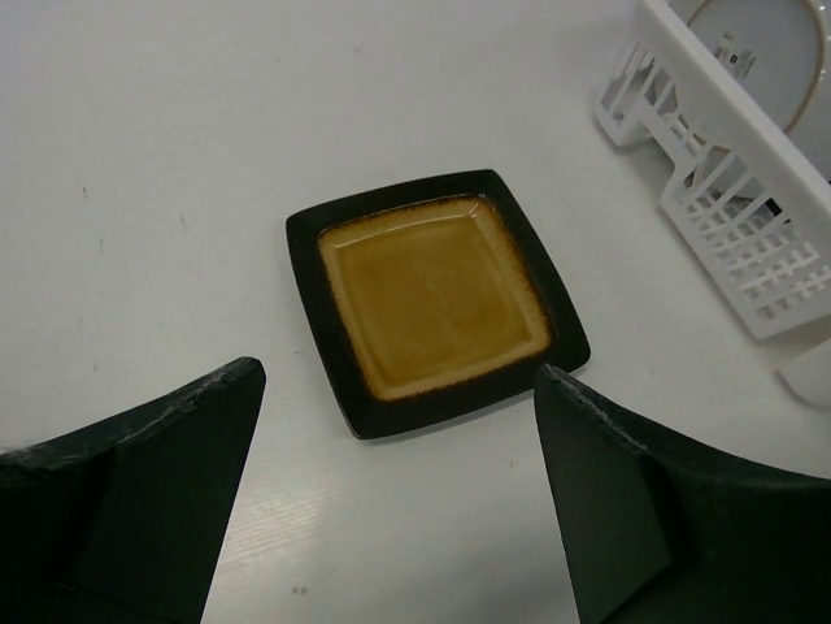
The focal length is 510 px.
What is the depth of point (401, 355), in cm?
38.3
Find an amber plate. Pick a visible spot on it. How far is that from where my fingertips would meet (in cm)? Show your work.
Where the fingertips would meet: pixel (394, 374), depth ≈ 14.9 cm
Amber plate: pixel (436, 302), depth ≈ 40.7 cm
Ahead = object depth - fingertip depth = 40.7 - 14.9 = 25.8 cm
Right of the fingertips ≈ 2.3 cm
Down from the fingertips ≈ -2.8 cm
Distance = √(ahead² + right² + down²) = √(25.8² + 2.3² + (-2.8)²) = 26.1 cm
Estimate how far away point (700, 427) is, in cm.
39.5
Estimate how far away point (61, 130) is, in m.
0.442
